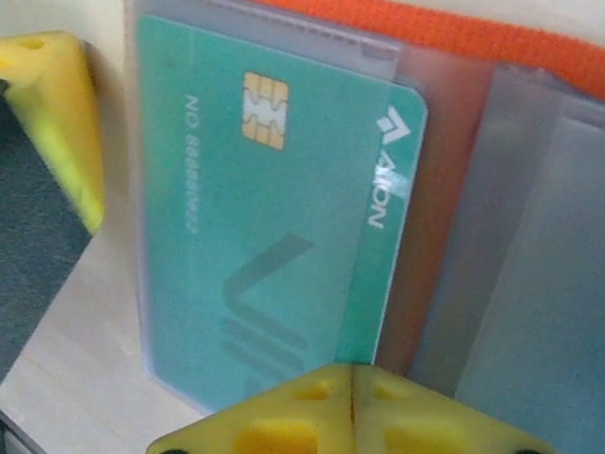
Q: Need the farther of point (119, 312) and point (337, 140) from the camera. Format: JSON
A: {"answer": "point (119, 312)"}
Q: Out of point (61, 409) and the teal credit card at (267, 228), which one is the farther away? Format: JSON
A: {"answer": "point (61, 409)"}
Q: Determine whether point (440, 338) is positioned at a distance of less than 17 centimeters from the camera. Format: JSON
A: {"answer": true}
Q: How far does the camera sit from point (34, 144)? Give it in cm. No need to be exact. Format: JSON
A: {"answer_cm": 9}
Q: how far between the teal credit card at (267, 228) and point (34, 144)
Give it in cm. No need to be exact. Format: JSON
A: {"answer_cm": 4}
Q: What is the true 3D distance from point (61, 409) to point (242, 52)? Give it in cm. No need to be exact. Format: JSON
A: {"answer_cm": 18}
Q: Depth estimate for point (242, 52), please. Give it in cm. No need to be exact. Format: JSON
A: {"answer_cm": 9}
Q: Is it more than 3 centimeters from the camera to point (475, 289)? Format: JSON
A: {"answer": true}
